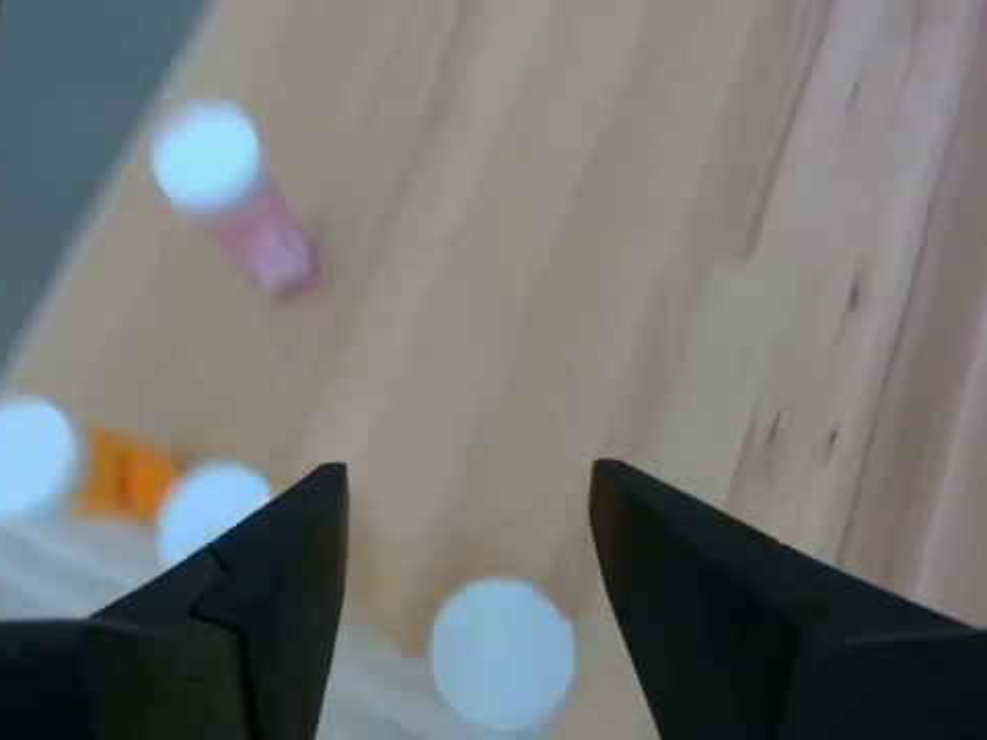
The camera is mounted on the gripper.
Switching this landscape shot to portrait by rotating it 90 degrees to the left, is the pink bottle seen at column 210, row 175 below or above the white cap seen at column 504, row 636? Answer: Below.
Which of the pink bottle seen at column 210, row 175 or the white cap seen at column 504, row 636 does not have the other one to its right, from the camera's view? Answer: The white cap.
